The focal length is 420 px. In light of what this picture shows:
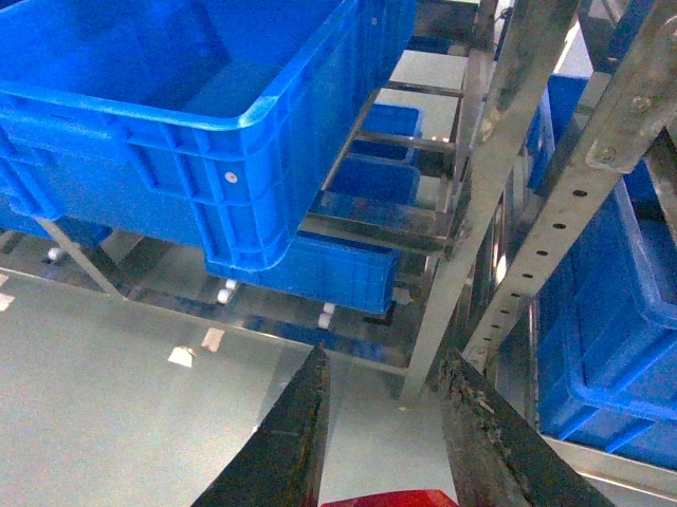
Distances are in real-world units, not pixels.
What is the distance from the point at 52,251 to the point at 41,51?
0.65m

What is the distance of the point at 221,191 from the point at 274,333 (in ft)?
1.82

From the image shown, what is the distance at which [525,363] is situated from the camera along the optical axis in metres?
0.73

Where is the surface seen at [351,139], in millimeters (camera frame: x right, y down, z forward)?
(10, -182, 613)

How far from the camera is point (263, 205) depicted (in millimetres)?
361

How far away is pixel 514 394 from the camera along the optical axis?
0.69 meters

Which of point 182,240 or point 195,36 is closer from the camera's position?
point 182,240

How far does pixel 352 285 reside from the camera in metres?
0.84

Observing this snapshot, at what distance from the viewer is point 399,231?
0.48 meters

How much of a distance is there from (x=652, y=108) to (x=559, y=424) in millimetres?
448

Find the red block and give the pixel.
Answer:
(386,500)

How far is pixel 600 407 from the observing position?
1.655 feet

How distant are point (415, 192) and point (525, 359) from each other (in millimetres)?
411

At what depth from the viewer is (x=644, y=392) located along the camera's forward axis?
1.582 feet

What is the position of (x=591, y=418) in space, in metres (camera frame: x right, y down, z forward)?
(0.326, 0.204, 0.554)

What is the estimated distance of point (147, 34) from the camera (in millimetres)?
595

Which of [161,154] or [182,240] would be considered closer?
[161,154]

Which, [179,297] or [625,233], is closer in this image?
[625,233]
